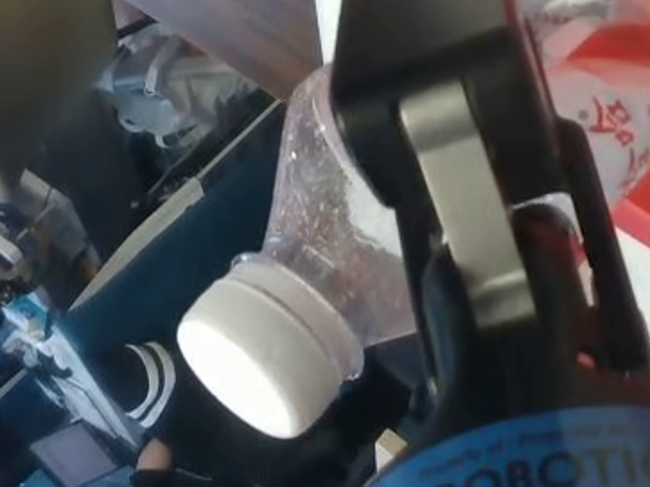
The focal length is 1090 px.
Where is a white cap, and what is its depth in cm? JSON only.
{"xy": [264, 342], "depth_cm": 21.9}
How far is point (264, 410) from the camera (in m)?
0.227
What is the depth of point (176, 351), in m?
2.023
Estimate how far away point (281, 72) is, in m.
0.697
